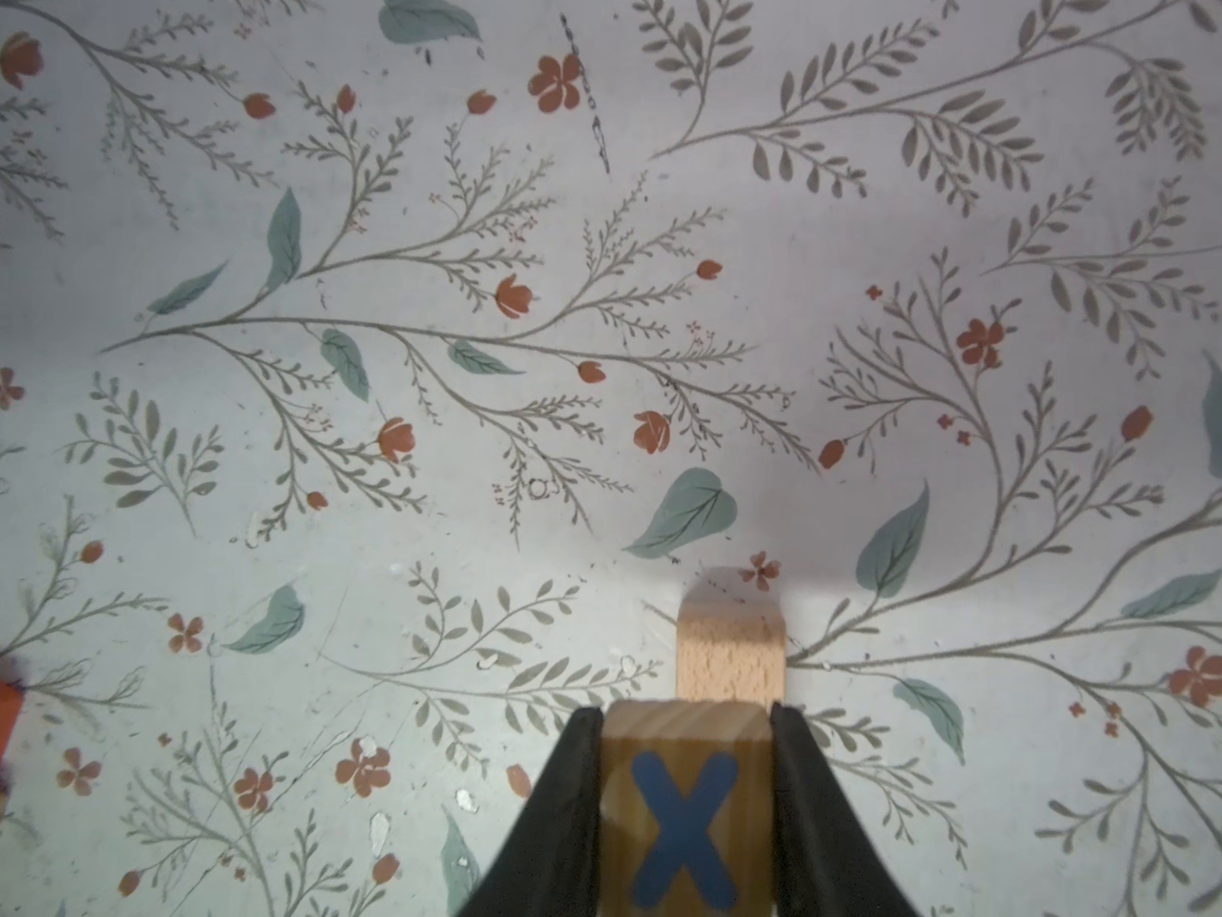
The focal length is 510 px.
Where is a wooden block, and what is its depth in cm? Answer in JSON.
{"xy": [730, 638], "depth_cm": 13.3}
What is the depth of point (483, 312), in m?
0.15
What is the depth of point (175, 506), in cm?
15.9
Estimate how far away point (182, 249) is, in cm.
15.8
